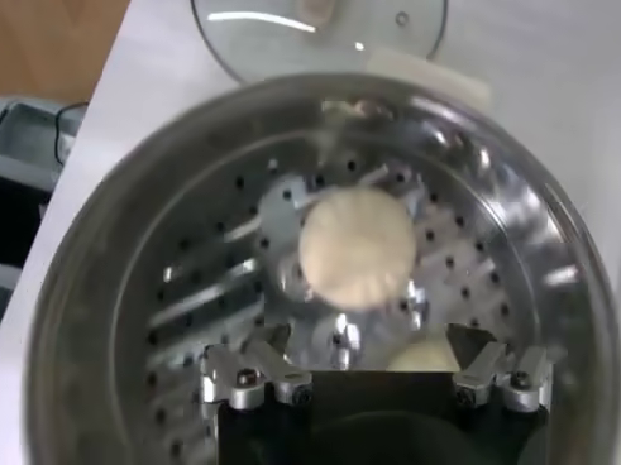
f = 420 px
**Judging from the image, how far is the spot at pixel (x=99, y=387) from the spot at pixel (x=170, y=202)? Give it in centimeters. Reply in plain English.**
The estimated distance from the spot at pixel (x=170, y=202) to the spot at pixel (x=99, y=387) is 11.8 cm.

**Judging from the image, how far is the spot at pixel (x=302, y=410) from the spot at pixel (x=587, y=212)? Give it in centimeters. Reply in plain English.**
The estimated distance from the spot at pixel (x=587, y=212) to the spot at pixel (x=302, y=410) is 43.6 cm.

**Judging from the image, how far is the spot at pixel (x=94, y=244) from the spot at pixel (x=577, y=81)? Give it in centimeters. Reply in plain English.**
The estimated distance from the spot at pixel (x=577, y=81) to the spot at pixel (x=94, y=244) is 51.3 cm.

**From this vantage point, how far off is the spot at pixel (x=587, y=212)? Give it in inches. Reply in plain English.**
The camera sees the spot at pixel (x=587, y=212) at a depth of 17.2 in.

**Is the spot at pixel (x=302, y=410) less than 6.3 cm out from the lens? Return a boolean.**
false

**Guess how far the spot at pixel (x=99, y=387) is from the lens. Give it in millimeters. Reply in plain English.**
The range from the camera to the spot at pixel (x=99, y=387) is 255 mm.

